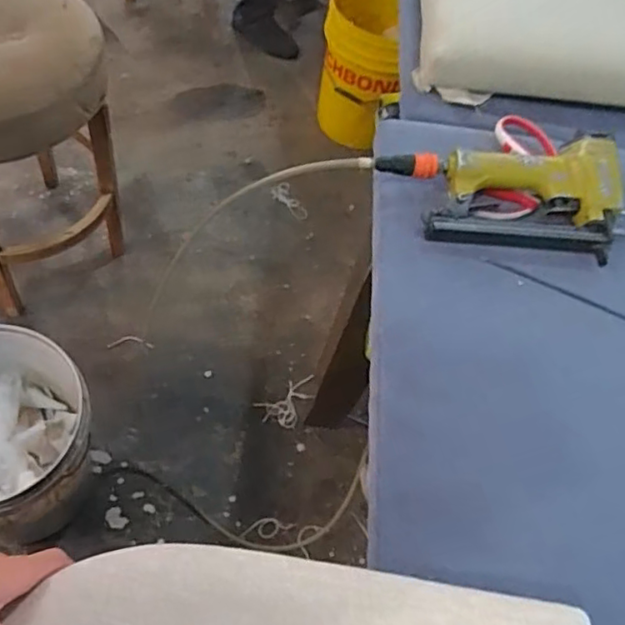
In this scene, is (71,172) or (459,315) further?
(71,172)

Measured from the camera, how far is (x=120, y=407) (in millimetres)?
1287

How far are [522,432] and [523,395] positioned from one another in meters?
0.04

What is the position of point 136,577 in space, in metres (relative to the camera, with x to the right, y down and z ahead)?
(-0.125, 0.187, 0.413)

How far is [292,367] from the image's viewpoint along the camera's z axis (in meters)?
1.40

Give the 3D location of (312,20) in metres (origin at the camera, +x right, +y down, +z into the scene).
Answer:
(-0.013, -0.985, 2.115)

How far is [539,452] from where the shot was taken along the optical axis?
1.778 ft

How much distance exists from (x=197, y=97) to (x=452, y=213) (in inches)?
56.65

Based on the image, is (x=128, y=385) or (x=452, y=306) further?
(x=128, y=385)

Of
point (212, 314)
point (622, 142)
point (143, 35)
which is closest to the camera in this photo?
point (622, 142)

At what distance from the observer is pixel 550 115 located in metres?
0.79

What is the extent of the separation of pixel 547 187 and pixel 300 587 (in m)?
0.47

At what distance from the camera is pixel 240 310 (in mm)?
1470

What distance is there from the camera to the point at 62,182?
5.277ft

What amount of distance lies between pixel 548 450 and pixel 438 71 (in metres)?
0.47

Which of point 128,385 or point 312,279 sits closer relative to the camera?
point 128,385

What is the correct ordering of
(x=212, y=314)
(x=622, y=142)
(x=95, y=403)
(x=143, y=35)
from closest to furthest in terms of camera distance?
(x=622, y=142) < (x=95, y=403) < (x=212, y=314) < (x=143, y=35)

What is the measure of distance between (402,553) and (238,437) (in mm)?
844

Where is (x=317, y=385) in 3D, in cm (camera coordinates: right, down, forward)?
(0.4, 16.5, 138.7)

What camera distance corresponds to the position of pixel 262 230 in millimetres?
1632

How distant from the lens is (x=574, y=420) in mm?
563

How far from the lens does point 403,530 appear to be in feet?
1.66

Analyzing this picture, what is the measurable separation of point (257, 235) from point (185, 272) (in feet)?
0.77
